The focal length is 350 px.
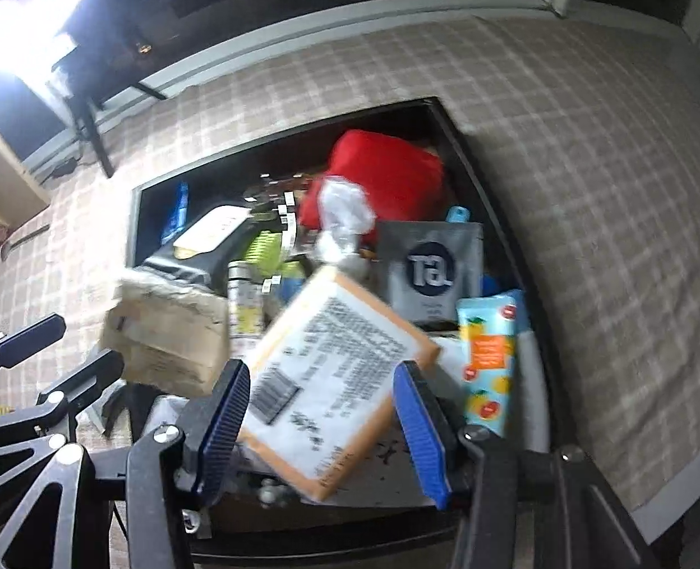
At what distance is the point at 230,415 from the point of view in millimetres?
90

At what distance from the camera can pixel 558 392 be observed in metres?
0.188

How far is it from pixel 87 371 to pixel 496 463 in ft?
0.556

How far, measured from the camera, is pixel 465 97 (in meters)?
0.336

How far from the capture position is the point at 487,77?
1.132ft

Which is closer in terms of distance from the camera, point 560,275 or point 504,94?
point 560,275

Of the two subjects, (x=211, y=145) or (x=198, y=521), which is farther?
(x=211, y=145)

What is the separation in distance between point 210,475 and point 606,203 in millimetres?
384

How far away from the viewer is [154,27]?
0.336 metres

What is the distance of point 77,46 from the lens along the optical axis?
9.17 inches

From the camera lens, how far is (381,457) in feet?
0.638

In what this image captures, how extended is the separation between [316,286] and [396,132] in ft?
0.631

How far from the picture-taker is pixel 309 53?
15.48 inches

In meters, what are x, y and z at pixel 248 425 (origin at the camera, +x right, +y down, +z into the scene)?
(-0.051, 0.074, 0.164)

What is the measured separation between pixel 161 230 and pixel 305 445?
0.262m

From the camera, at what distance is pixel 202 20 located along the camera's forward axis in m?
0.359

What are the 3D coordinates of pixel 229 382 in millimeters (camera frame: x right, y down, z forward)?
(-36, 30, 97)

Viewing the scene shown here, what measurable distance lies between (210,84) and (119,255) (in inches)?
10.60

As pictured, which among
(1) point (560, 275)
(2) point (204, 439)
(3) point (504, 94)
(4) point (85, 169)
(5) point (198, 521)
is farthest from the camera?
(4) point (85, 169)

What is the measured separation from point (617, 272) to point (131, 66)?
2.221 ft

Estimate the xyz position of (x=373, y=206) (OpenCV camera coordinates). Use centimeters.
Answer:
(1.8, -5.7, 24.9)

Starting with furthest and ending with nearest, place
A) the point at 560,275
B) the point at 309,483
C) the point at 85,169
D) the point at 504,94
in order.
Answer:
the point at 85,169 → the point at 504,94 → the point at 560,275 → the point at 309,483

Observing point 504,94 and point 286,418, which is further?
point 504,94
